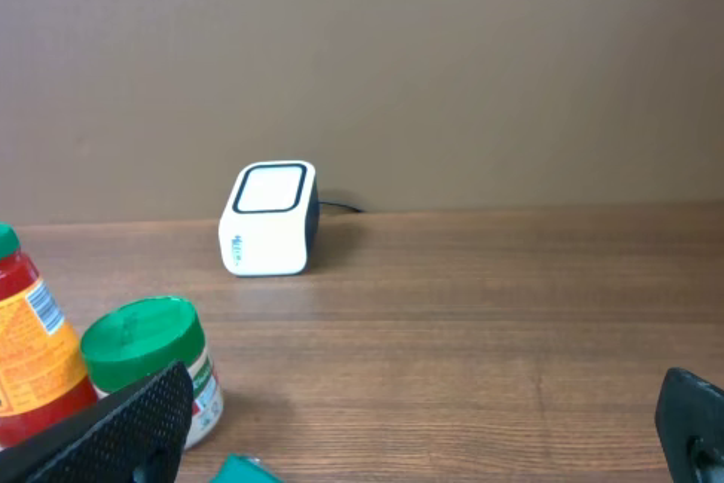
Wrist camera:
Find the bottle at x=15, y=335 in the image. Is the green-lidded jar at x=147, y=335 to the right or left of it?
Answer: right
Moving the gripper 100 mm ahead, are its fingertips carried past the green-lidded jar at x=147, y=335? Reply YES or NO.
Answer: NO
